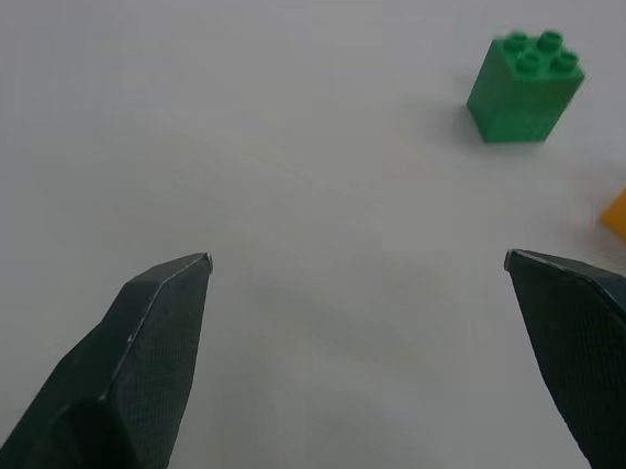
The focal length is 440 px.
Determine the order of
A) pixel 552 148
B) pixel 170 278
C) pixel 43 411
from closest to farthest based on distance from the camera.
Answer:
1. pixel 43 411
2. pixel 170 278
3. pixel 552 148

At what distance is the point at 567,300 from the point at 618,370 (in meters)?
0.015

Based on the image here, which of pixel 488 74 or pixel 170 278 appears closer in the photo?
pixel 170 278

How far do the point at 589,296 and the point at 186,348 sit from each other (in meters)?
0.072

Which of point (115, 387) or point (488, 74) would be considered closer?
point (115, 387)

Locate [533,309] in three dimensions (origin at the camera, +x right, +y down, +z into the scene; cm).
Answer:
(4.5, 1.5, 8.9)

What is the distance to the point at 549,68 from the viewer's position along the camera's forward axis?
17.4 centimetres

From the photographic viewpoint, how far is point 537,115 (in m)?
0.183

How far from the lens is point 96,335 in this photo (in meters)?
0.063

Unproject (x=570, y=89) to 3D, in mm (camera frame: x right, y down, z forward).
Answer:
(105, -59, 175)

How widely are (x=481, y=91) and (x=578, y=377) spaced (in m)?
0.151

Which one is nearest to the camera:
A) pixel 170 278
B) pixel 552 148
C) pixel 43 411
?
pixel 43 411

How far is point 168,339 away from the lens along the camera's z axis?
0.073 meters

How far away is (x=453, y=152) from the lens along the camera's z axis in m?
0.185

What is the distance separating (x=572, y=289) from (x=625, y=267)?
0.102 m

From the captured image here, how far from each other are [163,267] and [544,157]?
0.546 feet

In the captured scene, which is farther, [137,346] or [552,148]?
[552,148]

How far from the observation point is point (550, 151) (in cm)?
18.7

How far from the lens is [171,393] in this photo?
7.4 centimetres

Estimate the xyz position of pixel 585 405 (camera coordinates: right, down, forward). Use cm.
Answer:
(4.6, 2.9, 7.2)

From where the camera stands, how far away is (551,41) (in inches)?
6.95

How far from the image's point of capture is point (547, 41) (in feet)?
0.579
